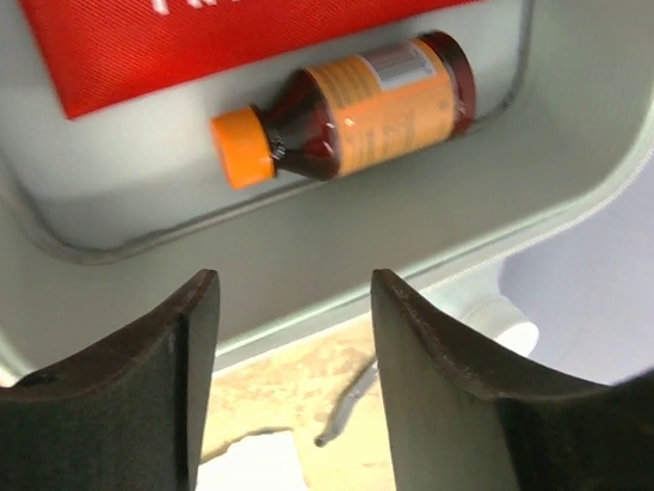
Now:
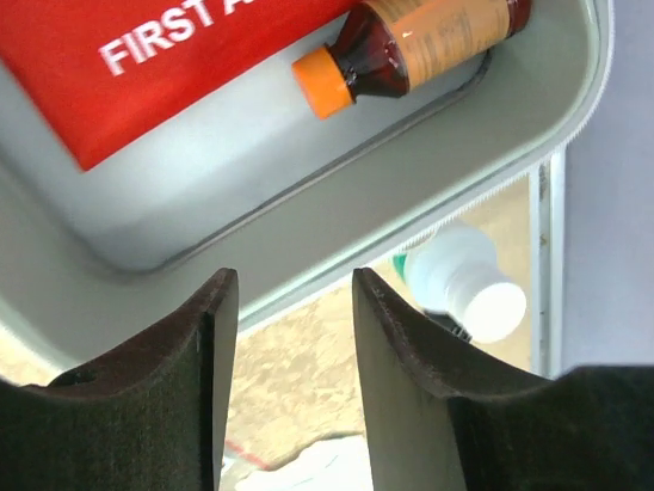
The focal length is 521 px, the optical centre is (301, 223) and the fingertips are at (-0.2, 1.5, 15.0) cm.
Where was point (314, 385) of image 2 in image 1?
[262, 381]
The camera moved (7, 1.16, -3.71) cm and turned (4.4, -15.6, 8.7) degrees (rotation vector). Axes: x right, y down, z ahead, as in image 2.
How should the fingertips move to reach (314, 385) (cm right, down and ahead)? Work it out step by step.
Same point in image 1: (262, 381)
Lens distortion: small
Without the rotation = (262, 381) rotated by (-4.4, 15.6, -8.7) degrees = (435, 423)
Parallax in x = 435 - 314 = 121 px
Pixels from centre = 435 - 301 = 134 px
Depth = (focal length * move right - pixels from centre * move ahead) / parallax = (521 * 7 - 134 * (-3.71)) / 121 = (3647 - (-497.14)) / 121 = 4144.14 / 121 = 34.2 cm
Right of the camera = (x - centre x) * depth / focal length = (314 - 301) * 34.2 / 521 = 0.9 cm
Down from the camera = (y - centre y) * depth / focal length = (385 - 223) * 34.2 / 521 = 10.6 cm
From the fingertips = (right, down, depth) - fingertips = (0.9, 10.6, 34.2) - (-0.2, 1.5, 15.0) = (1.1, 9.1, 19.2) cm
Between the fingers? no
